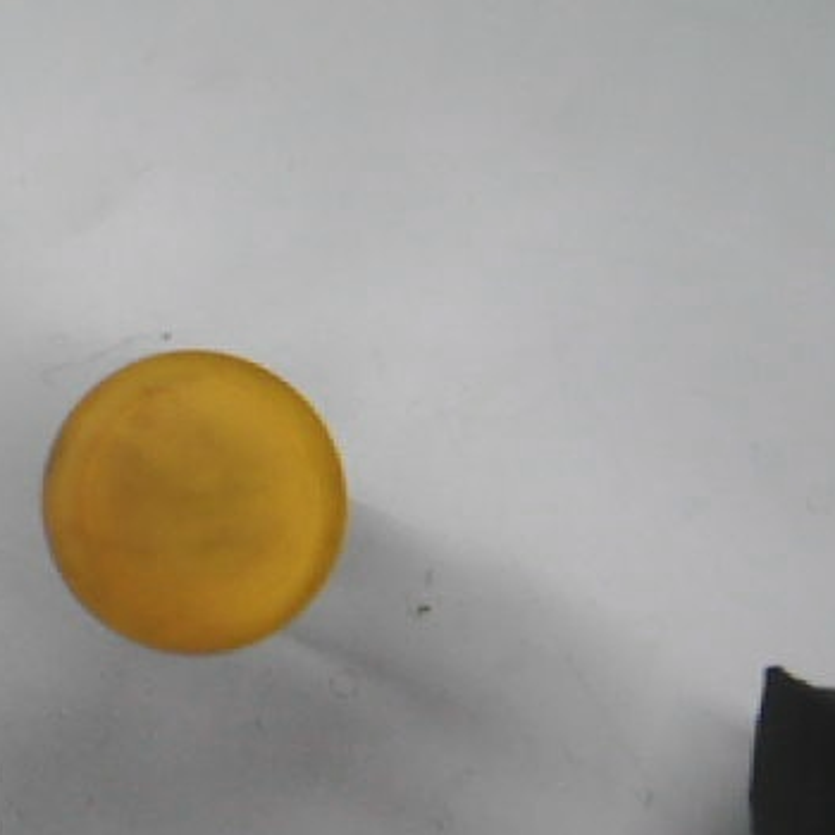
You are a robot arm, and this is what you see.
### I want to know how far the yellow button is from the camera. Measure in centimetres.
14.7

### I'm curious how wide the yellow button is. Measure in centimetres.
3.8

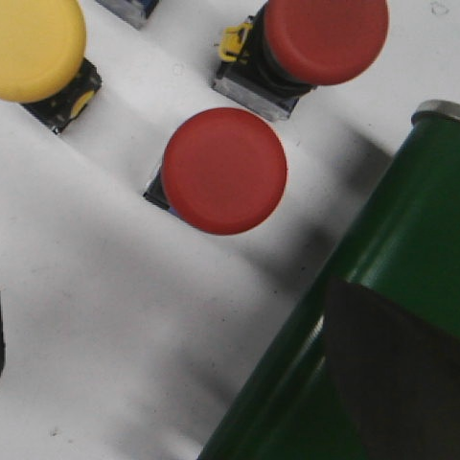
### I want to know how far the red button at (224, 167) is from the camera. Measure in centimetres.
14.0

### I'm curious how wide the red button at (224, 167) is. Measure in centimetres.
3.7

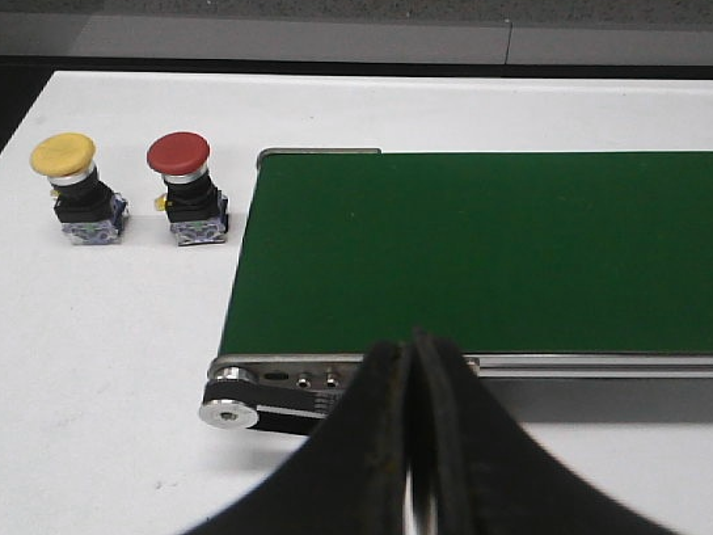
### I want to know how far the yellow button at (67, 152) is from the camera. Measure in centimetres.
40.6

